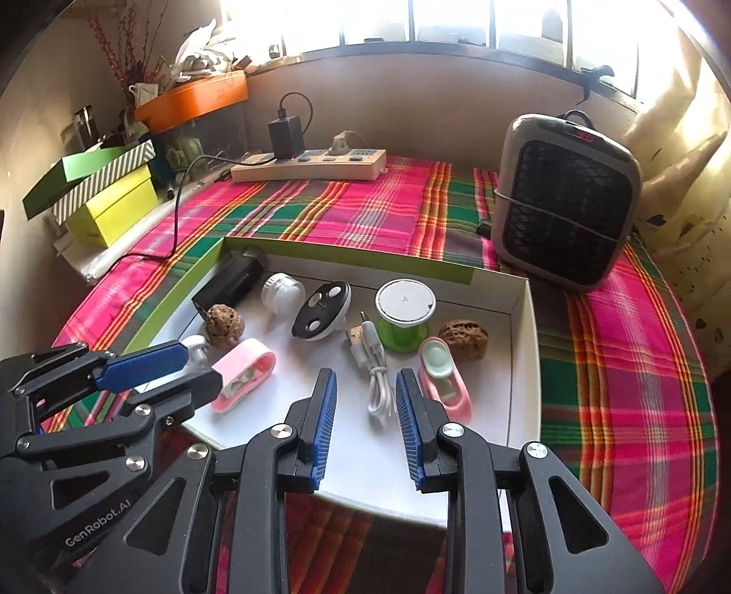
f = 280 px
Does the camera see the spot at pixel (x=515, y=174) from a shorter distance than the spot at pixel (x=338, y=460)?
No
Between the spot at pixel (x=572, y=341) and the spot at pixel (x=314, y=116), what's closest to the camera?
The spot at pixel (x=572, y=341)
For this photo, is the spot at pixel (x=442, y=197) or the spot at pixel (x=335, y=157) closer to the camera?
The spot at pixel (x=442, y=197)
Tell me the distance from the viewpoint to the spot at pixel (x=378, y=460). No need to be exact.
~13 cm
